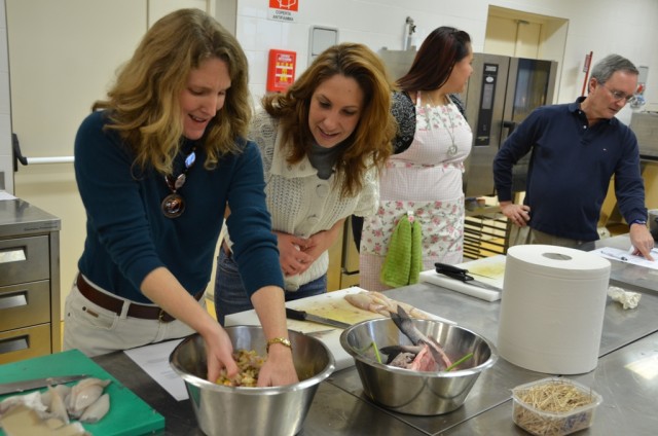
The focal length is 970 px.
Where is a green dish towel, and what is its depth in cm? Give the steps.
Location: (403, 254)
Endpoints: (396, 287), (411, 215)
Span in the image = sqrt((411 - 396)**2 + (287 - 215)**2) = 74 px
True span ~ 24.5 cm
Depth = focal length * true span / span in the image = 970 * 24.5 / 74 = 321.1 cm
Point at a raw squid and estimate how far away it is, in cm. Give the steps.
Location: (382, 304)
Endpoints: (344, 296), (430, 317)
Span in the image = sqrt((430 - 344)**2 + (317 - 296)**2) = 89 px
True span ~ 22.2 cm
Depth = focal length * true span / span in the image = 970 * 22.2 / 89 = 242.0 cm
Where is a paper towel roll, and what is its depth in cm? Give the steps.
Location: (552, 309)
Endpoints: (548, 372), (556, 247)
Span in the image = sqrt((556 - 548)**2 + (372 - 247)**2) = 125 px
True span ~ 28.1 cm
Depth = focal length * true span / span in the image = 970 * 28.1 / 125 = 218.1 cm
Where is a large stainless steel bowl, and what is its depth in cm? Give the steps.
Location: (416, 382)
Endpoints: (342, 347), (490, 365)
Span in the image = sqrt((490 - 342)**2 + (365 - 347)**2) = 149 px
True span ~ 30.0 cm
Depth = focal length * true span / span in the image = 970 * 30.0 / 149 = 195.3 cm
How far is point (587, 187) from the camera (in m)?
3.584
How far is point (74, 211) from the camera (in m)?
4.082
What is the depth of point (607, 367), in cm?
224.0
